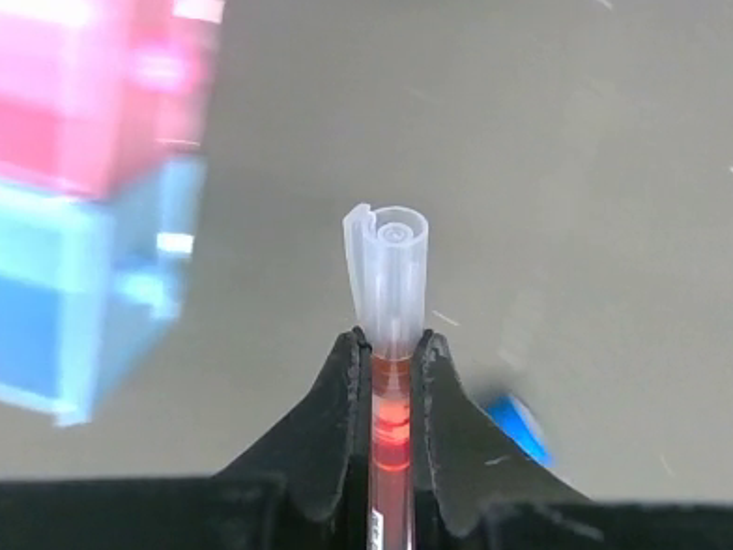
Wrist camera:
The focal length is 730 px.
As for the point at column 139, row 122 and the point at column 244, row 283, the farther away is the point at column 244, row 283.
In camera coordinates, the point at column 606, row 152 has a depth of 26.1 centimetres.
The point at column 202, row 51 lies at a distance from the point at column 352, row 193 of about 7.5 centimetres.
Between the point at column 363, row 337 and the point at column 352, row 193, the one that lies farther from the camera is the point at column 352, row 193.
The actual distance between the point at column 139, row 122 and the point at column 700, row 199 is close to 19.6 centimetres.
From the lens, the point at column 202, row 51 is about 26.4 centimetres away.
The point at column 700, row 199 sits 26.2 centimetres from the camera.
